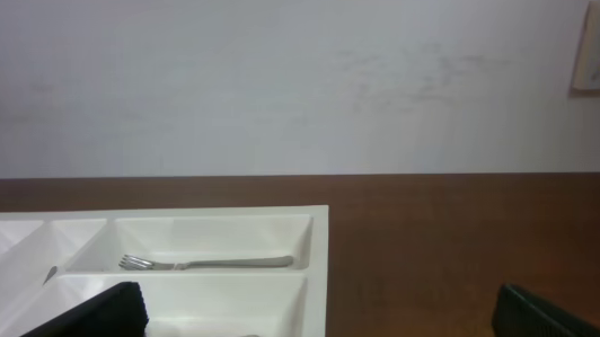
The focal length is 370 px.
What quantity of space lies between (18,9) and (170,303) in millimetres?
555

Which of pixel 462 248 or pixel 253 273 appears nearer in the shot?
pixel 253 273

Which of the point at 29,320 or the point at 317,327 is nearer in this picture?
the point at 317,327

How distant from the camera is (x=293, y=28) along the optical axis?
549 millimetres

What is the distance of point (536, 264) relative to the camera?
38.9 centimetres

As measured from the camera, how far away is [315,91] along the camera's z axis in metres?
0.584

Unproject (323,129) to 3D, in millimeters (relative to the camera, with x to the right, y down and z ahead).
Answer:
(39, -66, 607)

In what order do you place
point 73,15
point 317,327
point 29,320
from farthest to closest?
point 73,15 > point 29,320 > point 317,327

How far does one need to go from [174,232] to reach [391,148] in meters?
0.361

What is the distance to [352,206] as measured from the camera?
53.5 cm

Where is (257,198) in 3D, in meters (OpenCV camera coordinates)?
(-0.065, 0.048, 0.578)

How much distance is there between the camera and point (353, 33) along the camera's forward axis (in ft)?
1.770

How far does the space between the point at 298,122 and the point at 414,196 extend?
0.221 meters

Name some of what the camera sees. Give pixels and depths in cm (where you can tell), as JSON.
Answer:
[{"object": "tray", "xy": [317, 275], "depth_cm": 32.5}, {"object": "white wall", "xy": [294, 67], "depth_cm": 57.2}, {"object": "fork", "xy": [206, 263]}]

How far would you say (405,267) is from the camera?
1.319 feet

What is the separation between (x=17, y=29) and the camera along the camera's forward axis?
60.9cm

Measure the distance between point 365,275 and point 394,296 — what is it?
0.041 meters

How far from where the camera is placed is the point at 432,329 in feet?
1.057
